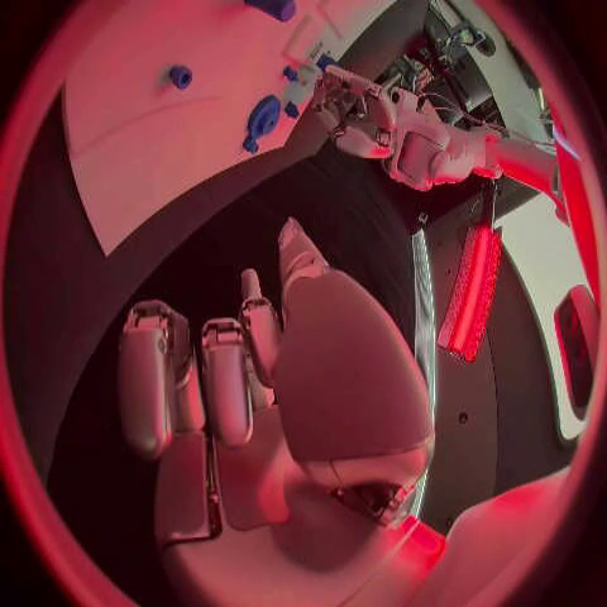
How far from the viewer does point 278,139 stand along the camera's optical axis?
31.6 centimetres

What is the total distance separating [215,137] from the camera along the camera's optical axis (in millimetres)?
162

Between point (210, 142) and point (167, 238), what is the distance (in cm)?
15.3

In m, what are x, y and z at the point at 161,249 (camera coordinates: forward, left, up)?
(0.235, 0.238, 0.075)

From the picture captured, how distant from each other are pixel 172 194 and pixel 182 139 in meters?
0.071

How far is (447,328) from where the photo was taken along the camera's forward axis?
41.6 cm

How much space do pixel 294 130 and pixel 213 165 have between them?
24.5 cm

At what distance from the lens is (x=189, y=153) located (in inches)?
5.76

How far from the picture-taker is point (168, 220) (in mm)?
208

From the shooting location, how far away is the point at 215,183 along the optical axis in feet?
0.864

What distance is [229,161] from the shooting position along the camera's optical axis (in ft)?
0.760

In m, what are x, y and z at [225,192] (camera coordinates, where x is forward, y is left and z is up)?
(0.323, 0.159, 0.193)

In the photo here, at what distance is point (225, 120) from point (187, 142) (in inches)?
2.13

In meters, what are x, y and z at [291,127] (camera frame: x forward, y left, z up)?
(0.307, 0.016, 0.318)

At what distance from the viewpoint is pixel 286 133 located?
1.039ft

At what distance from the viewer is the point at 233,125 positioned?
0.560 feet
